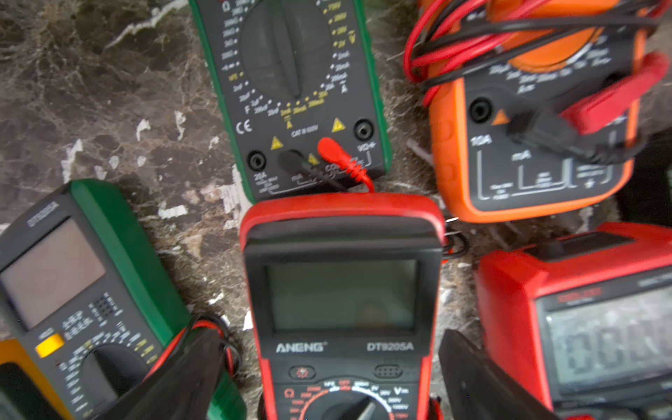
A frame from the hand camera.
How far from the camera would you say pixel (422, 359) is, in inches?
The depth of pixel (422, 359) is 4.2 inches.
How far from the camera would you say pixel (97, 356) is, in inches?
The depth of pixel (97, 356) is 5.1 inches.
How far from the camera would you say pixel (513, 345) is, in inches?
The depth of pixel (513, 345) is 4.3 inches.
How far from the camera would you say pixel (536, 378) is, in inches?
The depth of pixel (536, 378) is 4.1 inches.
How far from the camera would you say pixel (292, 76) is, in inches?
The depth of pixel (292, 76) is 4.3 inches.
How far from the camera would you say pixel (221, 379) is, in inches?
The depth of pixel (221, 379) is 5.6 inches.
